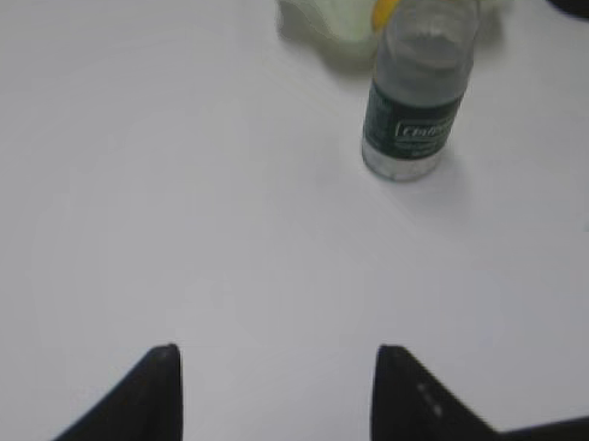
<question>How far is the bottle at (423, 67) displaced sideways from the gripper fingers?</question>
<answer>Should be 0.091 m to the right.</answer>
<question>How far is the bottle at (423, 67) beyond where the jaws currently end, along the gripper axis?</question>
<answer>0.261 m more.</answer>
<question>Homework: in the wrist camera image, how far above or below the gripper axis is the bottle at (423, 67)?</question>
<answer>0.040 m up in the tool frame.</answer>
